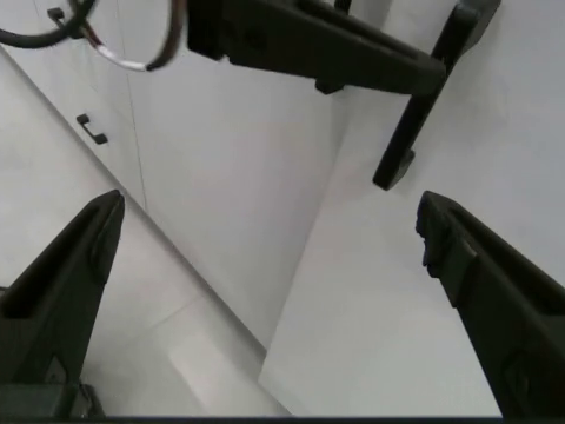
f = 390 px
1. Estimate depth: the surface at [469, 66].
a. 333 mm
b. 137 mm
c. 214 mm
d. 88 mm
c
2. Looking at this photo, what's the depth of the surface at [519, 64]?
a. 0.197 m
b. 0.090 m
a
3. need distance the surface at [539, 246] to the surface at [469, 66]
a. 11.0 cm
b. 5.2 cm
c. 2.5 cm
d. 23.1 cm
a
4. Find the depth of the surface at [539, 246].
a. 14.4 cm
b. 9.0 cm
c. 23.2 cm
c
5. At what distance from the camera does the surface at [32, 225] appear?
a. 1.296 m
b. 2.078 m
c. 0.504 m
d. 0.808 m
d
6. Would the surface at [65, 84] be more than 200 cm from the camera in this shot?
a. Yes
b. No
b
